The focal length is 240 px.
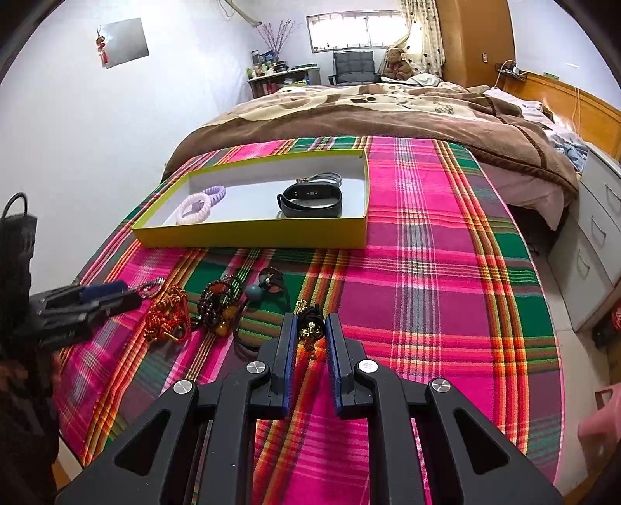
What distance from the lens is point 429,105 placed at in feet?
2.663

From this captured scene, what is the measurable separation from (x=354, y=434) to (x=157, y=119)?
1.938 meters

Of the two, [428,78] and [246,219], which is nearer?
[246,219]

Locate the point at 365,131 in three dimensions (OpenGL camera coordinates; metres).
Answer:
(0.176, 0.399, -0.650)

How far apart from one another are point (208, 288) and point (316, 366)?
0.312 ft

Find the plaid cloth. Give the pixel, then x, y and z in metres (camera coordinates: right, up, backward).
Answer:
(427, 272), at (0.093, -0.009, -0.171)

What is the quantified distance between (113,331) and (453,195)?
1.311 feet

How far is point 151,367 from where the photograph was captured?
146 mm

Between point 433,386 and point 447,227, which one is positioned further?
point 447,227

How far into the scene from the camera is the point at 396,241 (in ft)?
0.653

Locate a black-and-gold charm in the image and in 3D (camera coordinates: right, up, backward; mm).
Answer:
(309, 328), at (1, -35, -119)

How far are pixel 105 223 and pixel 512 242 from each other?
5.547 ft

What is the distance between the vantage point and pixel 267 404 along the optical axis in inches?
2.44

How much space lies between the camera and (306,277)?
0.188 m

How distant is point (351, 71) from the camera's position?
2023mm

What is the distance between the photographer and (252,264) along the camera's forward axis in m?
0.209

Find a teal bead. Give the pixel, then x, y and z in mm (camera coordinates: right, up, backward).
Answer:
(253, 293), at (-41, -24, -173)

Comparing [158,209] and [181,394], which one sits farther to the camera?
[158,209]

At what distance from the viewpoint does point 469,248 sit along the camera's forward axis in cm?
17.7

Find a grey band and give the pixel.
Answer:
(324, 176)

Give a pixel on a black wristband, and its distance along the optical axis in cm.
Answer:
(310,200), 25.9 cm

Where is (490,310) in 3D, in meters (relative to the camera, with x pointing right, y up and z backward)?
(0.133, -0.037, -0.135)

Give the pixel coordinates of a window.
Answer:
(355, 28)
